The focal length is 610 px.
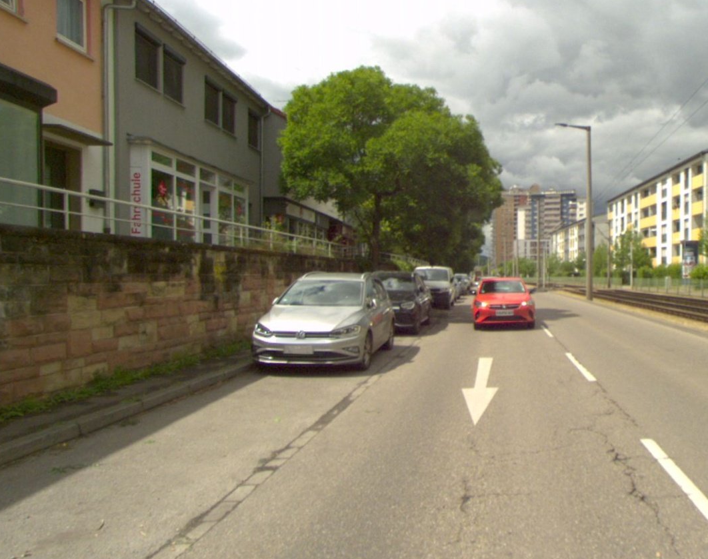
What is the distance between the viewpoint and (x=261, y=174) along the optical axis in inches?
985

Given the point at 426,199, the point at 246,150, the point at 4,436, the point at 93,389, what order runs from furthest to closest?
the point at 246,150, the point at 426,199, the point at 93,389, the point at 4,436

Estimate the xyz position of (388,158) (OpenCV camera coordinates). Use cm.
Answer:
(127, -373, 1906)

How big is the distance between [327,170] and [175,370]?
1071 centimetres

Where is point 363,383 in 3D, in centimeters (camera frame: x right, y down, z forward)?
(26, 161, 969)

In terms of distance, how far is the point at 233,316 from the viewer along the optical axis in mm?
11727

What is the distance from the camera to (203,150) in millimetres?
20021

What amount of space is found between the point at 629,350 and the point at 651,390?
3.87 m

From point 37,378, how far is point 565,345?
9245mm

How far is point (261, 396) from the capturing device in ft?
28.6

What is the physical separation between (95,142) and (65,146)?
1.05 meters

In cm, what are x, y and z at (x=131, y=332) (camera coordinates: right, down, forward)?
(-266, 68, 877)

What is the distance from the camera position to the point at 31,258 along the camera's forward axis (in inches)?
281

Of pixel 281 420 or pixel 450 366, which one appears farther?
pixel 450 366

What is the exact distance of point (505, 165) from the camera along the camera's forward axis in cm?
5285

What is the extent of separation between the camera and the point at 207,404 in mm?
8523

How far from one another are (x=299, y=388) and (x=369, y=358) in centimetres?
137

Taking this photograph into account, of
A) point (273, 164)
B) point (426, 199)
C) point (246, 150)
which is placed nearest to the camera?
point (426, 199)

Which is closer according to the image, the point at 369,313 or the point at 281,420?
the point at 281,420

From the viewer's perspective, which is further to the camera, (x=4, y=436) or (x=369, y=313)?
(x=369, y=313)

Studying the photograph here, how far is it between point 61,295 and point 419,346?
8.13m

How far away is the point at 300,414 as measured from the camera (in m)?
7.75

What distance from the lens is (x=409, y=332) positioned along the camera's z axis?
1555 centimetres
